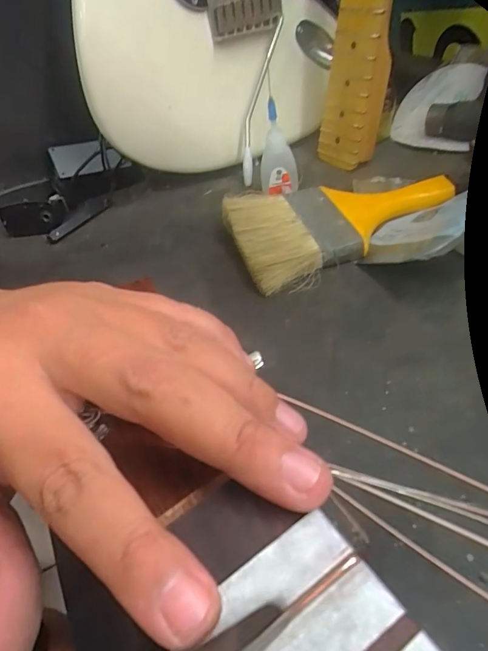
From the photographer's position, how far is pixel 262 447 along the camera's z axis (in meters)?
0.103

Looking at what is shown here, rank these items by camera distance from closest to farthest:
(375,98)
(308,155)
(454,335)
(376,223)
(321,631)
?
(321,631) < (454,335) < (376,223) < (375,98) < (308,155)

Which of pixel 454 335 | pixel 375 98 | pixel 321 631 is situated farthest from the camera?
pixel 375 98

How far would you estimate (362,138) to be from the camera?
41.3 centimetres

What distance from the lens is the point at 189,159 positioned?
1.572 ft

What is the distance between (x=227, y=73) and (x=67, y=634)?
0.709m

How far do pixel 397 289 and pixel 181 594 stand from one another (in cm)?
26.5

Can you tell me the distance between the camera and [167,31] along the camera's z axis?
1.245 ft

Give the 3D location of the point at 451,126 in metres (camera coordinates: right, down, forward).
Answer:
(0.215, -0.207, 0.441)

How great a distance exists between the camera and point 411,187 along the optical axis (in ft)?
1.199

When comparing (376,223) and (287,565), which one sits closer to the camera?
(287,565)

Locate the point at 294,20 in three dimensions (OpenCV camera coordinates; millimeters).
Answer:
(50, -303, 422)

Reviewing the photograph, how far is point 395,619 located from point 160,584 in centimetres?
4.8

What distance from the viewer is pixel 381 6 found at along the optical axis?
35.9 cm

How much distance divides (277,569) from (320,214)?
0.991 feet

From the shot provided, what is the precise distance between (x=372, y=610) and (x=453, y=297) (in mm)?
247

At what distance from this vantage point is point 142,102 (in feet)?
1.426

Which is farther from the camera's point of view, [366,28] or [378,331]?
[366,28]

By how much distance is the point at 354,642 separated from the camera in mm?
85

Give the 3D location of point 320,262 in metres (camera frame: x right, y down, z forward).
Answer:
(0.058, -0.048, 0.322)

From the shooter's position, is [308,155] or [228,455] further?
[308,155]

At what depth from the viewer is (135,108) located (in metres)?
0.442

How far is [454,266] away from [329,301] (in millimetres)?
94
